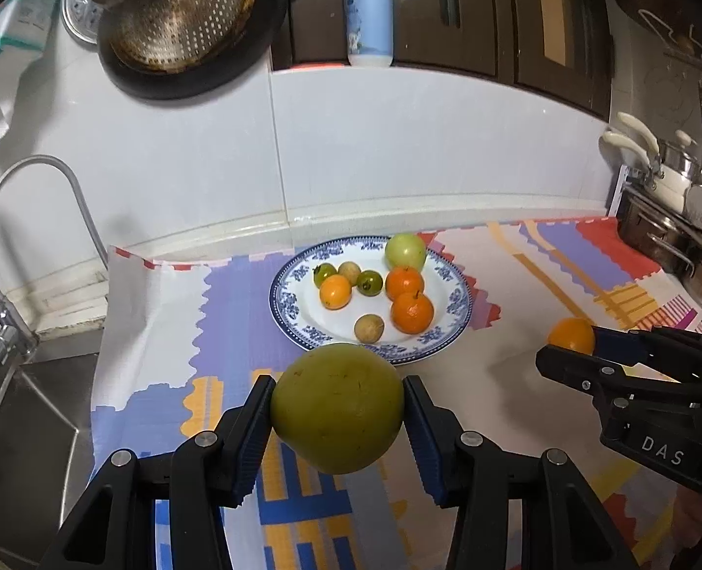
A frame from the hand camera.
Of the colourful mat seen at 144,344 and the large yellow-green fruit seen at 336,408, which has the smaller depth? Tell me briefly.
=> It's the large yellow-green fruit.
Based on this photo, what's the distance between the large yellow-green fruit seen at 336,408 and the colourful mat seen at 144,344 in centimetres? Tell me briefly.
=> Looks like 29.8 centimetres.
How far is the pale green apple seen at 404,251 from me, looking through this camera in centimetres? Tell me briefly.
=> The camera is 33.2 centimetres from the pale green apple seen at 404,251.
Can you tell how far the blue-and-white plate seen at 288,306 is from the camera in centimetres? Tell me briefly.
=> Somewhere near 30.4 centimetres.
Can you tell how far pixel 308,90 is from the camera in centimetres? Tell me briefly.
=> About 30.0 centimetres.
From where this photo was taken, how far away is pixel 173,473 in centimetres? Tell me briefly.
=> Approximately 5.2 centimetres.
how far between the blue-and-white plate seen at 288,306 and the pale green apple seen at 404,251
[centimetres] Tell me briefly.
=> 14.0 centimetres
